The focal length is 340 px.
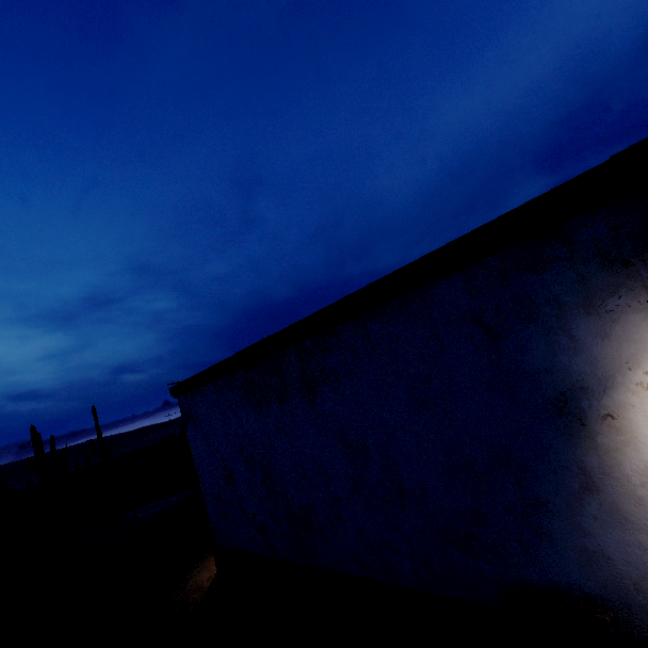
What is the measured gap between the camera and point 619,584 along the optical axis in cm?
268

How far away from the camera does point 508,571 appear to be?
3.24m

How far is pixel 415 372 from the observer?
362 centimetres

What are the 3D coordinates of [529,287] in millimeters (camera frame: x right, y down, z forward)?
(1697, -302, 2818)

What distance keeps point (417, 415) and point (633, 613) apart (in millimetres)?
2110

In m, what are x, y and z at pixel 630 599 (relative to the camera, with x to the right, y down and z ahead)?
(2.35, 2.11, 2.65)

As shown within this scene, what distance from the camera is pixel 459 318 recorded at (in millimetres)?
3229

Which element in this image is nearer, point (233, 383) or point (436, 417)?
point (436, 417)

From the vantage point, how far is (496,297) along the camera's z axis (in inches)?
118

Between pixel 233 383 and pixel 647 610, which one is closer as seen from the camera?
pixel 647 610

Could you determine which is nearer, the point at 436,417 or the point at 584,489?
the point at 584,489

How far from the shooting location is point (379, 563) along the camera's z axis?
14.1 feet

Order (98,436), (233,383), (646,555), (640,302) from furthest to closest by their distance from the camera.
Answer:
(98,436), (233,383), (646,555), (640,302)

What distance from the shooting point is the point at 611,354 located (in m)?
2.53

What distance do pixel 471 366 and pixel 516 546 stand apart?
5.53ft

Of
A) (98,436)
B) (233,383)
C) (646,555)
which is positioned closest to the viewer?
(646,555)

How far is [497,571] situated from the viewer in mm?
3314

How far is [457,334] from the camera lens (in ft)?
10.7

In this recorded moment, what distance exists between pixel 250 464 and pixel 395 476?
2967mm

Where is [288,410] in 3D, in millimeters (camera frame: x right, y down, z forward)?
(-527, 1294, 5089)

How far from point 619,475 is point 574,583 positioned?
1.07 metres

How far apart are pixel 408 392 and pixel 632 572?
6.96 ft

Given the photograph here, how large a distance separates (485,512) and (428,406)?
3.56ft
